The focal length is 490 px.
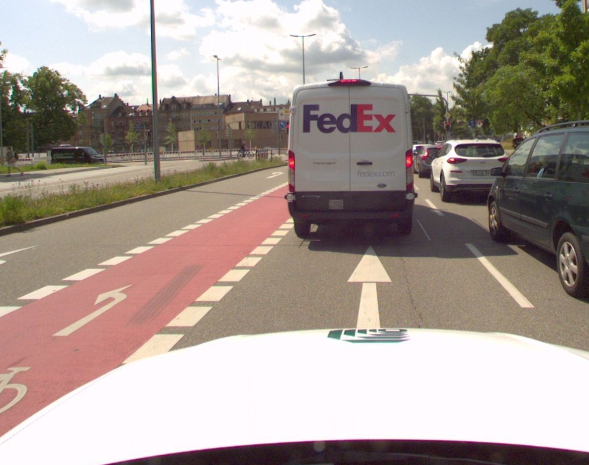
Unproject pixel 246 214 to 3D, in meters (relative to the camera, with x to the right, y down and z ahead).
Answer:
(-1.02, -0.43, 11.28)

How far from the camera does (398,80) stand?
275 inches

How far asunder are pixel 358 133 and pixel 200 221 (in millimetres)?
4494

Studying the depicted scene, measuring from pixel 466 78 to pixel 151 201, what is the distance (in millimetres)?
18425

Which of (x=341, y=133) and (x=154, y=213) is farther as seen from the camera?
(x=154, y=213)

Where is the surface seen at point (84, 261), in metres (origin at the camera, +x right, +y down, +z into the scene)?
(-2.73, 0.33, 7.11)

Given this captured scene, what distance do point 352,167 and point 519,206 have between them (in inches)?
97.2

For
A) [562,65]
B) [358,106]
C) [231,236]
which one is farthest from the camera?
[562,65]

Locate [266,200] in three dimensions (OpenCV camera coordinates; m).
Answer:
(-0.73, -0.93, 14.00)

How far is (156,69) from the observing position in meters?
17.8

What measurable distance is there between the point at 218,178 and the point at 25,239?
1303cm

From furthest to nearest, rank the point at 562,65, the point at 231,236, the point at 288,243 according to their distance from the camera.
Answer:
the point at 562,65 > the point at 231,236 > the point at 288,243

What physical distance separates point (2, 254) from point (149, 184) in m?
9.59

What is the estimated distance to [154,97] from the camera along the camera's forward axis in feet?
58.6

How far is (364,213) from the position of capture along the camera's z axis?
285 inches

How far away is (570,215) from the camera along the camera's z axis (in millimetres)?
4433

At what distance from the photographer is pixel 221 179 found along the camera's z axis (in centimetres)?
2177

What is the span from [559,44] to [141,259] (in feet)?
34.6

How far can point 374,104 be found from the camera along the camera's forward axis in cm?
715

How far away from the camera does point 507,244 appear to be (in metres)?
7.05

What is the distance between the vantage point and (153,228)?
9.81 m

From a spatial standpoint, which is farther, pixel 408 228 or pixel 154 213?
pixel 154 213

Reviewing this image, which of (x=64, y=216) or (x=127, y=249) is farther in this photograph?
(x=64, y=216)
